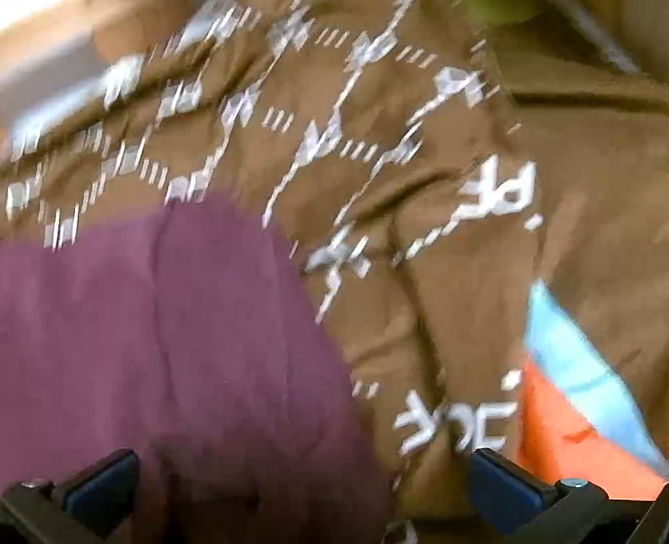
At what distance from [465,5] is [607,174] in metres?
0.176

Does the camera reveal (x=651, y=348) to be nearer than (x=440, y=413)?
Yes

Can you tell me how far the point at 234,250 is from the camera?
25.7cm

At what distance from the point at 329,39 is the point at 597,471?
1.018 ft

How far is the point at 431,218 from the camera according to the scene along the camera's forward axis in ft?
0.701

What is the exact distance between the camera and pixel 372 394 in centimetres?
20.7

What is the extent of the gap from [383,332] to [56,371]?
6.91 inches

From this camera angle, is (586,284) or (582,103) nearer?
(586,284)

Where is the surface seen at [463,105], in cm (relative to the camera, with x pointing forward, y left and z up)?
(26.3, -7.1, 9.3)

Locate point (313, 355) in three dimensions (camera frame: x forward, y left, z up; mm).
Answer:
(216, 9, -36)

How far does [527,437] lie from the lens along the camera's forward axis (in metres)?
0.153

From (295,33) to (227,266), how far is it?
0.200 m

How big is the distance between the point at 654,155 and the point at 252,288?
0.224m

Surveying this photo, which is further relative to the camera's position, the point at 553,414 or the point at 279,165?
the point at 279,165

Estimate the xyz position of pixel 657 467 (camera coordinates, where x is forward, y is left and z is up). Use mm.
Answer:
(135, -111, -62)

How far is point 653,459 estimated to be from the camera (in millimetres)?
137

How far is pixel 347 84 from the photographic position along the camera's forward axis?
0.311 m

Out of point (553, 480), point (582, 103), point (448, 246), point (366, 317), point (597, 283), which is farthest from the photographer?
point (582, 103)

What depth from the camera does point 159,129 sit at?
361mm

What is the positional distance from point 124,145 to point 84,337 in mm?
178

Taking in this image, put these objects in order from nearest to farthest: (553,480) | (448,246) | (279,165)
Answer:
1. (553,480)
2. (448,246)
3. (279,165)

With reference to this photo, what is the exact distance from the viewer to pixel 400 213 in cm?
22.7

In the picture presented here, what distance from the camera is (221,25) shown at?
0.356m
